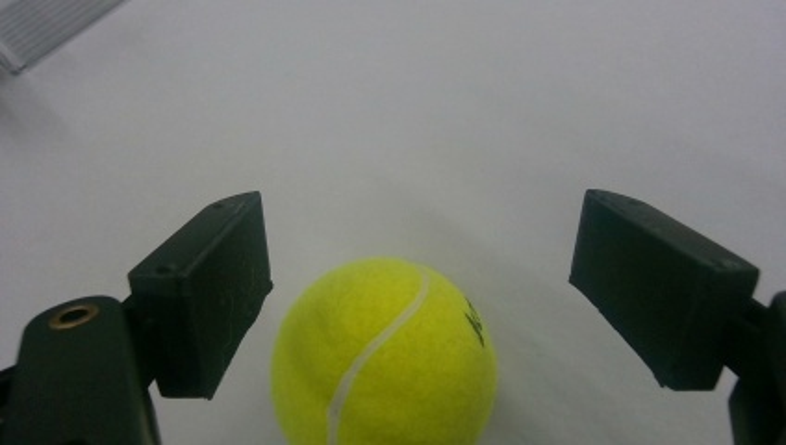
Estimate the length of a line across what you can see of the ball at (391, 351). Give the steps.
Physical size ≈ 6.0 cm
Opposite edges: (275, 351), (494, 351)
Size in pixels = 494 - 275 = 219 px
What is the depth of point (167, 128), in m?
0.235
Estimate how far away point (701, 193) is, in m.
0.162
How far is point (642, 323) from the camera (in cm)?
7.8
